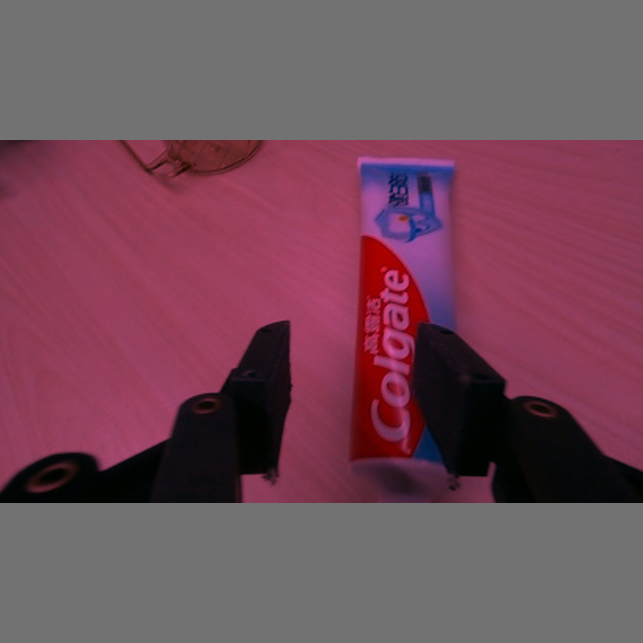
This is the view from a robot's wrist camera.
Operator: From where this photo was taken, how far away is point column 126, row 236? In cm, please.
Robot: 22.2
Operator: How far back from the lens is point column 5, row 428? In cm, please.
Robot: 16.2
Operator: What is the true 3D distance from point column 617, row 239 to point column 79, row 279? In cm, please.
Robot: 30.2
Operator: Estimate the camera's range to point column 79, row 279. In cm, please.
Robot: 20.8
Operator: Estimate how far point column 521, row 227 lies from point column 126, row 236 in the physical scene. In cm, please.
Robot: 23.9
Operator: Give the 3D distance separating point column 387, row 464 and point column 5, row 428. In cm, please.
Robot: 18.1
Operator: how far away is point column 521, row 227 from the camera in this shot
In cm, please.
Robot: 18.5
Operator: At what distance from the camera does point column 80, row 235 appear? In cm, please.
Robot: 23.0
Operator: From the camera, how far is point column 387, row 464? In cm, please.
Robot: 11.5
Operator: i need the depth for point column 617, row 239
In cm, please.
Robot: 17.3
